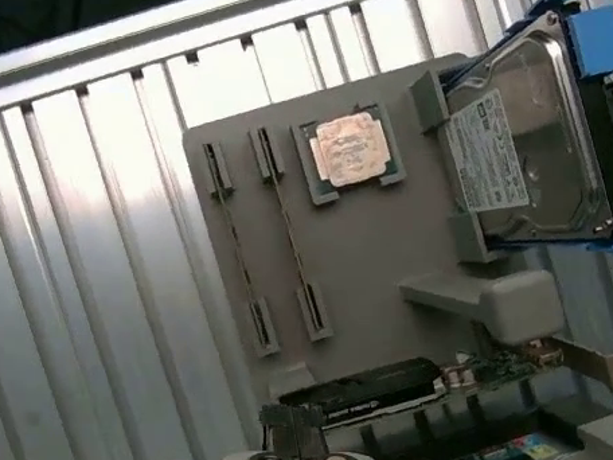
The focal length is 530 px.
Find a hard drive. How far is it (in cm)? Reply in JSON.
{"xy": [545, 164], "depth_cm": 24.8}
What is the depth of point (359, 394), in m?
0.302
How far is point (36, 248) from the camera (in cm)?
36.6
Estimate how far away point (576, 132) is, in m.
0.223
